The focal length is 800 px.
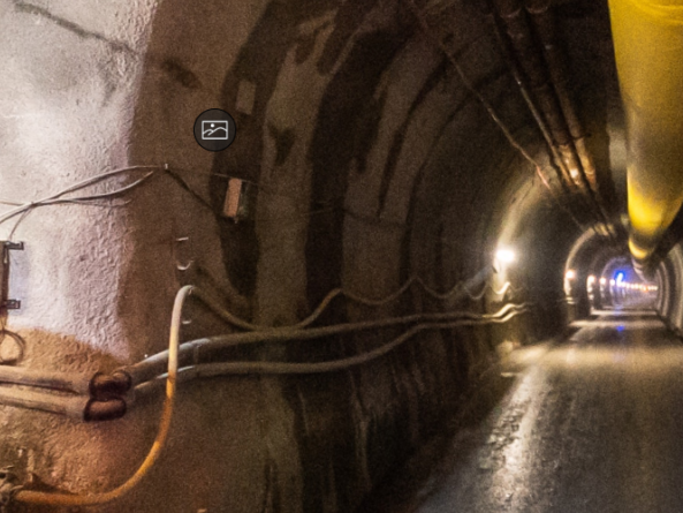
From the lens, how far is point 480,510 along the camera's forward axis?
17.7 feet

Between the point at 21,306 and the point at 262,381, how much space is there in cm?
137

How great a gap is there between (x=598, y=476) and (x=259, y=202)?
3450mm

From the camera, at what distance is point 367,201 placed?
22.5 ft

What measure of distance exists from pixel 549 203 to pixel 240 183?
13.5m

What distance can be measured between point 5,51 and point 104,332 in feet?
4.28

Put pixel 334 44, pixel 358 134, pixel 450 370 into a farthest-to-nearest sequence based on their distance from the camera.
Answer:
1. pixel 450 370
2. pixel 358 134
3. pixel 334 44

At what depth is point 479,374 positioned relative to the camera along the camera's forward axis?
12.0 meters

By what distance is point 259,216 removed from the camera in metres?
4.73

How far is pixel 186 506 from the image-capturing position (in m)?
3.92

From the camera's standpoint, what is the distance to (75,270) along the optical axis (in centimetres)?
374

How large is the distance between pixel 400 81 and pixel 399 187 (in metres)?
1.45

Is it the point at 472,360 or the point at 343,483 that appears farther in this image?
the point at 472,360

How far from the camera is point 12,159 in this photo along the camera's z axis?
12.7 ft

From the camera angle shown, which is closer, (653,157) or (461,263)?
(653,157)

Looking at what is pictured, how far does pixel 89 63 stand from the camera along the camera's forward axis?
3737mm

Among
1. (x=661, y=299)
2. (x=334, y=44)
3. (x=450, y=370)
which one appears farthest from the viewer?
(x=661, y=299)

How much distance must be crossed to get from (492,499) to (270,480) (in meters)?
1.87

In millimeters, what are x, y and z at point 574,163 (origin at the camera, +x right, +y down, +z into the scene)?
(3492, -1402, 11555)

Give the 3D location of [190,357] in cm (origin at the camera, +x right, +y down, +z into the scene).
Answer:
(-68, 48, 401)

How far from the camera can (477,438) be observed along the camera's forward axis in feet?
25.2

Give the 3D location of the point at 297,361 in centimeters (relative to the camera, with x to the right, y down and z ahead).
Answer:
(-25, 67, 520)
